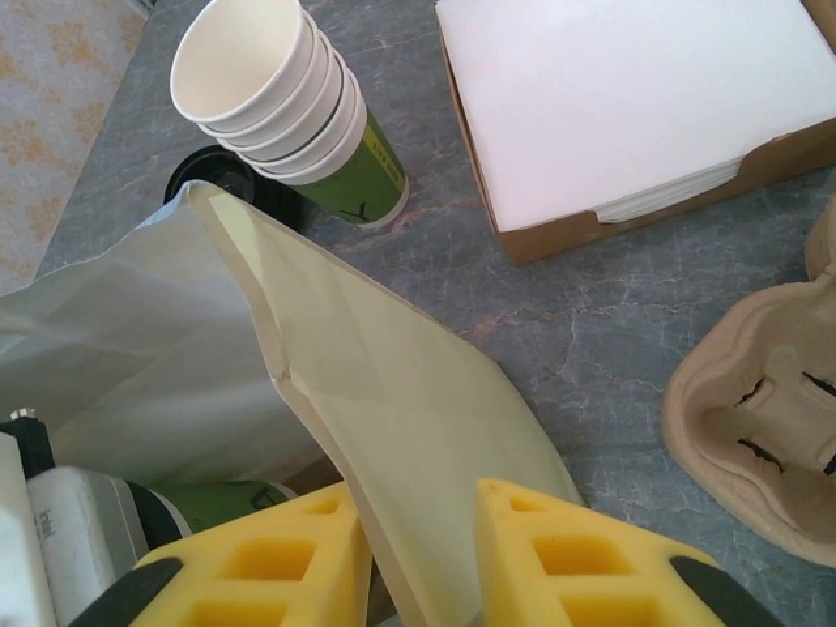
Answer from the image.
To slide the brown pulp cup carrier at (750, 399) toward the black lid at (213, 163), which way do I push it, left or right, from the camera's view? left
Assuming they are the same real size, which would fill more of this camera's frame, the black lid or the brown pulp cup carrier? the brown pulp cup carrier
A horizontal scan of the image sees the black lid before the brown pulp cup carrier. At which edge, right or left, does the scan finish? right
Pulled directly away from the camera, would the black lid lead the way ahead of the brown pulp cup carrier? yes
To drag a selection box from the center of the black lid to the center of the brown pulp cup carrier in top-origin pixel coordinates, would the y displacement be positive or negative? positive
